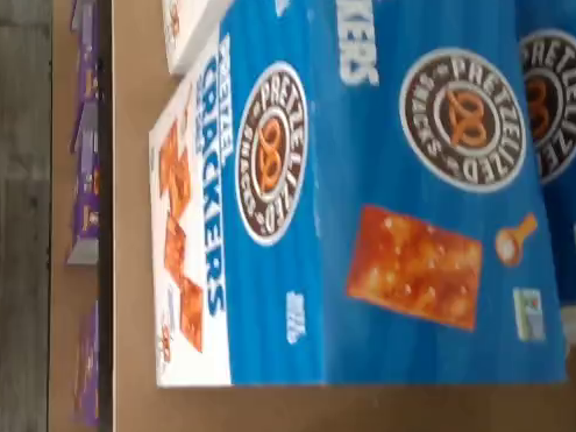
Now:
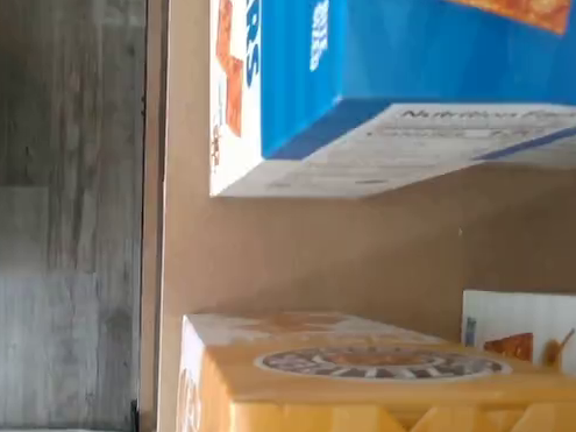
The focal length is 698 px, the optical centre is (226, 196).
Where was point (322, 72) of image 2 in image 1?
[302, 351]
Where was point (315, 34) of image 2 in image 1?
[291, 315]
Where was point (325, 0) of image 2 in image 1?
[299, 294]
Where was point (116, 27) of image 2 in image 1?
[19, 180]
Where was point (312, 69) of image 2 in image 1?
[289, 341]
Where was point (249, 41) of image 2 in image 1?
[210, 278]
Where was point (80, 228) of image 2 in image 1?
out of view
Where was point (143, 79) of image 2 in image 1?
[47, 229]
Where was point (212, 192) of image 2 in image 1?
[160, 383]
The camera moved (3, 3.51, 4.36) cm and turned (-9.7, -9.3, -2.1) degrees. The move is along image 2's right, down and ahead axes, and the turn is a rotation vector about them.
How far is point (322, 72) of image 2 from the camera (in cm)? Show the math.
In image 1: (302, 351)
Lens distortion: small
Without the rotation = (302, 351) rotated by (9.7, 9.3, 2.1) degrees = (413, 238)
Parallax in y = 238 - 72 = 166 px
Pixels from centre = 238 - 196 = 42 px
Depth = (focal length × move down - pixels from centre × move ahead) / parallax = (698 × 3.51 - 42 × 4.36) / 166 = (2449.98 - 183.12) / 166 = 2266.86 / 166 = 13.7 cm
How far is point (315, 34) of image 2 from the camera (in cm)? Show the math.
In image 1: (291, 315)
Lens distortion: small
Without the rotation = (291, 315) rotated by (9.7, 9.3, 2.1) degrees = (404, 202)
Parallax in y = 202 - 34 = 168 px
Pixels from centre = 202 - 196 = 6 px
Depth = (focal length × move down - pixels from centre × move ahead) / parallax = (698 × 3.51 - 6 × 4.36) / 168 = (2449.98 - 26.16) / 168 = 2423.82 / 168 = 14.4 cm
